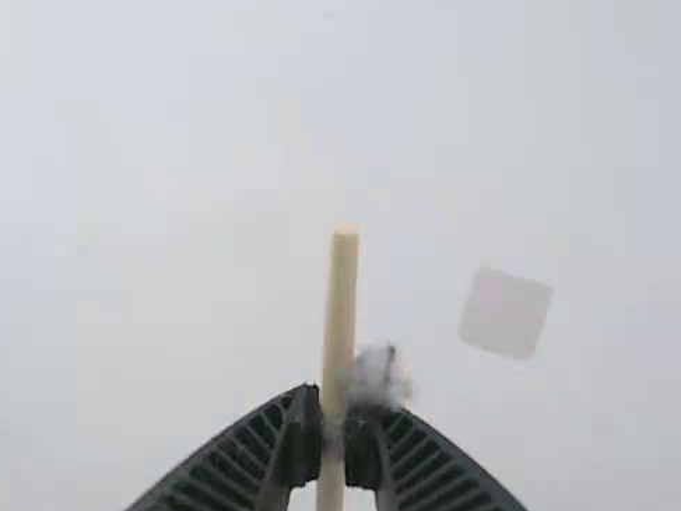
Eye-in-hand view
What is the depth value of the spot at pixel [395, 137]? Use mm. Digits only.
439
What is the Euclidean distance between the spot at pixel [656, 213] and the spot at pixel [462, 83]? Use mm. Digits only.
155
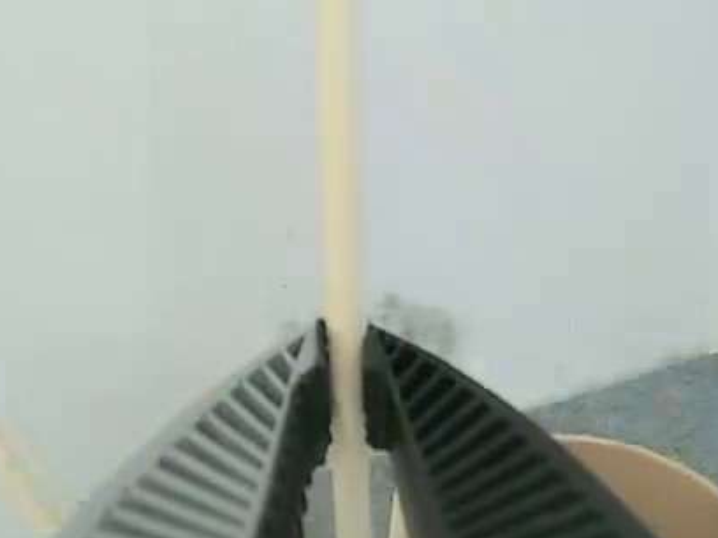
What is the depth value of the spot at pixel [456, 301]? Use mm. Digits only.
514
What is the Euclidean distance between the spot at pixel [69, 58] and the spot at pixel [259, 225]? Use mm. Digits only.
125
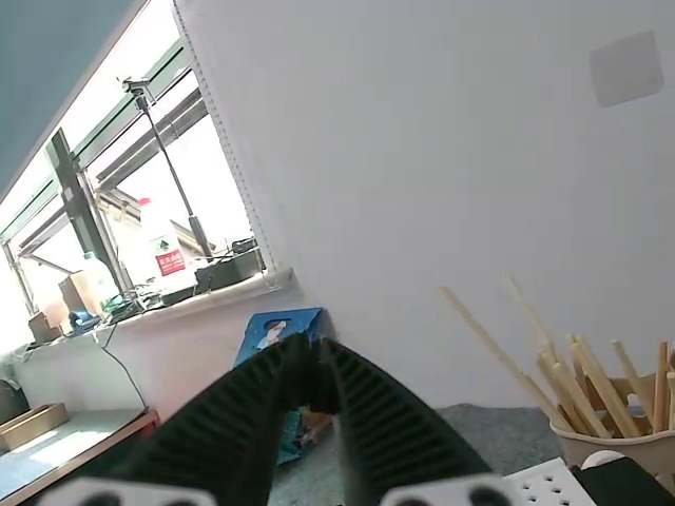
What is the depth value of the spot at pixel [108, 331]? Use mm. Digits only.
1275
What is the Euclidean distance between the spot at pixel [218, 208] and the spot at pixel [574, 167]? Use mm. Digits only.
814
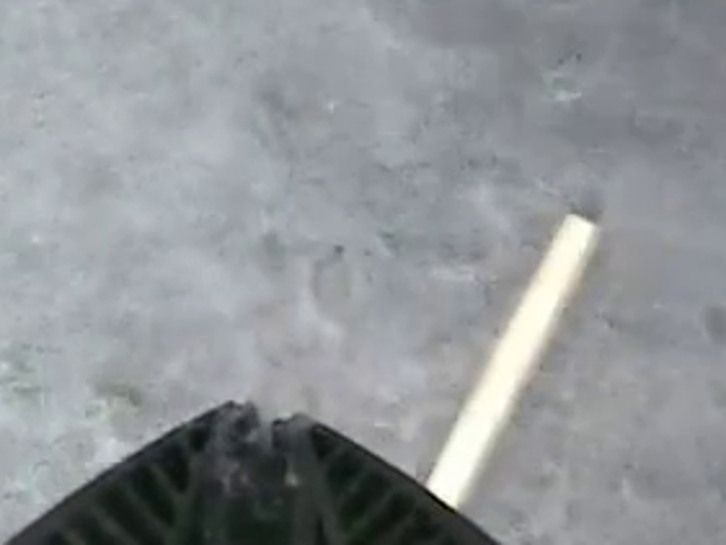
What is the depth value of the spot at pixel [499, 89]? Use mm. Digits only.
188
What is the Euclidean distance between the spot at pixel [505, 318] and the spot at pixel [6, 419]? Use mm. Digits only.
90
